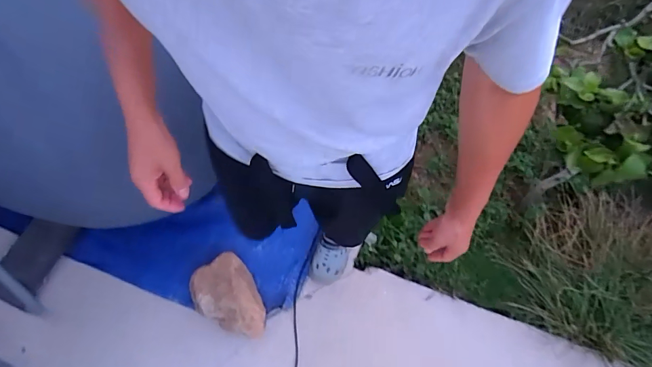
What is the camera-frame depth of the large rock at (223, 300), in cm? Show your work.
Edge pixels: (221, 253), (255, 338)
Physical span parallel to the image plane ≈ 27.0 cm
Apparent span = sqrt((255 - 221)^2 + (338 - 253)^2) = 92 px
Focal length ≈ 400 px
Distance from the camera = focal length * physical span / apparent span = 400 * 27.0 / 92 = 117.4 cm
